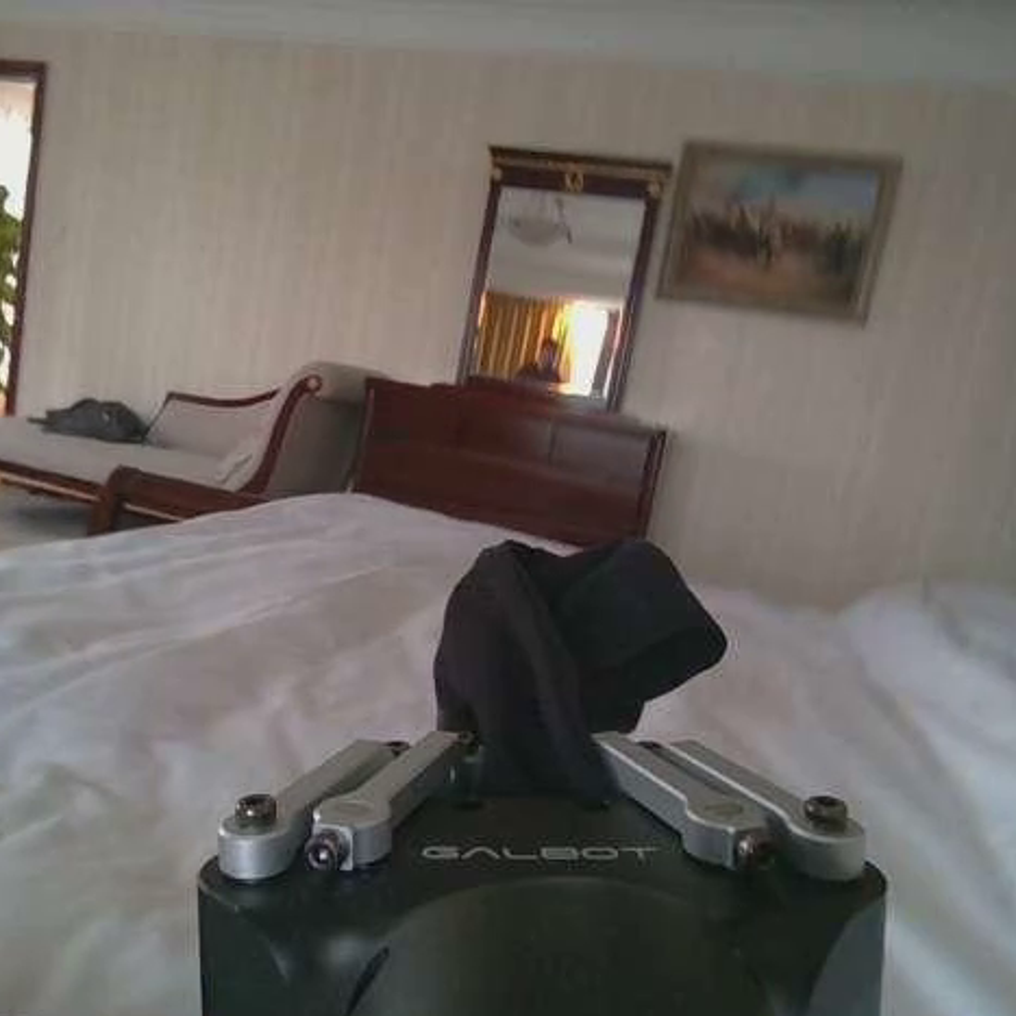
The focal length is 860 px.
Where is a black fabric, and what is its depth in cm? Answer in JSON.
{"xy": [94, 418], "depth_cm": 388.6}
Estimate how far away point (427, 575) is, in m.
1.162
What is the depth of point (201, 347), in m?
4.047
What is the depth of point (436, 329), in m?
3.727
